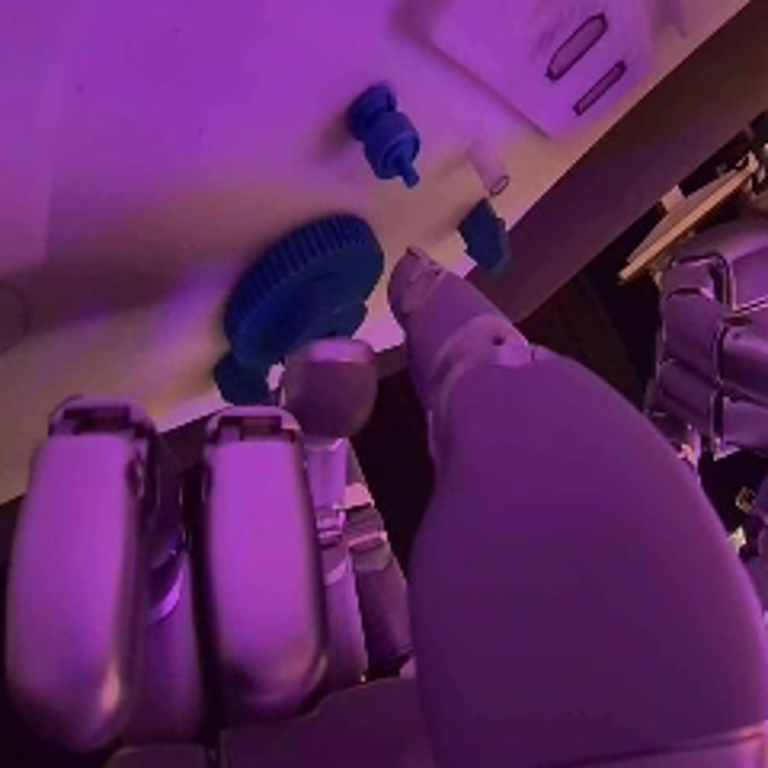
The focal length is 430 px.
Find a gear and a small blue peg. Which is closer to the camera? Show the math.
Gear: at (292, 286), depth ~ 12.6 cm
Small blue peg: at (379, 132), depth ~ 9.5 cm
Compare the depths: 9.5 < 12.6
Answer: small blue peg
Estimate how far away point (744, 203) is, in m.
1.35
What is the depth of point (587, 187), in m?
0.28
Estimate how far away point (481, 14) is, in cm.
8.1
